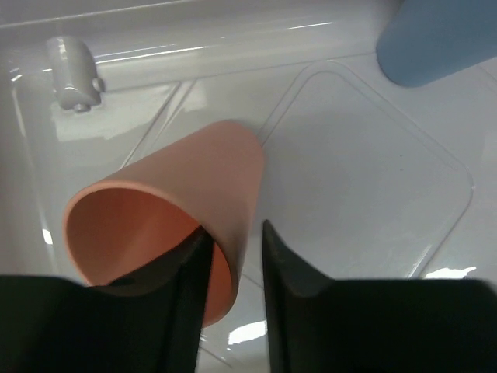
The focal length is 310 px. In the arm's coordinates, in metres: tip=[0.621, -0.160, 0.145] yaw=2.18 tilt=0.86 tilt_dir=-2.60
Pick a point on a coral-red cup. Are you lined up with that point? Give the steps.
Coral-red cup: at (194, 194)
Spot straight below the gripper: (236, 223)
Gap right in the picture ≈ -0.018 m
Gap up in the picture ≈ 0.015 m
Picture right, in the arm's axes = (cos(yaw), sin(yaw)) = (cos(2.18), sin(2.18)) = (-0.572, 0.820)
Picture up, in the arm's axes = (-sin(yaw), cos(yaw)) = (-0.820, -0.572)
Move = gap right × picture right + gap up × picture up = -0.018 × (-0.572, 0.820) + 0.015 × (-0.820, -0.572) = (-0.002, -0.023) m
Goal = tip + move = (0.621, -0.160) + (-0.002, -0.023) = (0.619, -0.183) m
Distance to move = √((-0.002)² + (-0.023)²) = 0.023 m
Lined up (within 0.02 m)? 0.023 ≥ 0.02, so no
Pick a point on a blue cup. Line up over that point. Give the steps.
Blue cup: at (435, 39)
Spot straight below the gripper: (236, 223)
Gap right in the picture ≈ 0.126 m
Gap up in the picture ≈ 0.113 m
Picture right, in the arm's axes = (cos(yaw), sin(yaw)) = (cos(2.18), sin(2.18)) = (-0.572, 0.820)
Picture up, in the arm's axes = (-sin(yaw), cos(yaw)) = (-0.820, -0.572)
Move = gap right × picture right + gap up × picture up = 0.126 × (-0.572, 0.820) + 0.113 × (-0.820, -0.572) = (-0.165, 0.039) m
Goal = tip + move = (0.621, -0.160) + (-0.165, 0.039) = (0.456, -0.121) m
Distance to move = √((-0.165)² + 0.039²) = 0.170 m
Lined up to begin with (within 0.02 m)? 0.170 ≥ 0.02, so no
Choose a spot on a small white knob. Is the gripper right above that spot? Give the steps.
Small white knob: at (74, 66)
Spot straight below the gripper: (236, 223)
Gap right in the picture ≈ -0.124 m
Gap up in the picture ≈ 0.109 m
Picture right, in the arm's axes = (cos(yaw), sin(yaw)) = (cos(2.18), sin(2.18)) = (-0.572, 0.820)
Picture up, in the arm's axes = (-sin(yaw), cos(yaw)) = (-0.820, -0.572)
Move = gap right × picture right + gap up × picture up = -0.124 × (-0.572, 0.820) + 0.109 × (-0.820, -0.572) = (-0.018, -0.164) m
Goal = tip + move = (0.621, -0.160) + (-0.018, -0.164) = (0.603, -0.324) m
Distance to move = √((-0.018)² + (-0.164)²) = 0.165 m
Lined up (within 0.02 m)? 0.165 ≥ 0.02, so no
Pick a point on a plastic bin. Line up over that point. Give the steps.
Plastic bin: at (349, 179)
Spot straight below the gripper: (236, 223)
Gap right in the picture ≈ 0.105 m
Gap up in the picture ≈ 0.024 m
Picture right, in the arm's axes = (cos(yaw), sin(yaw)) = (cos(2.18), sin(2.18)) = (-0.572, 0.820)
Picture up, in the arm's axes = (-sin(yaw), cos(yaw)) = (-0.820, -0.572)
Move = gap right × picture right + gap up × picture up = 0.105 × (-0.572, 0.820) + 0.024 × (-0.820, -0.572) = (-0.080, 0.072) m
Goal = tip + move = (0.621, -0.160) + (-0.080, 0.072) = (0.541, -0.088) m
Distance to move = √((-0.080)² + 0.072²) = 0.108 m
Lined up to begin with (within 0.02 m)? 0.108 ≥ 0.02, so no
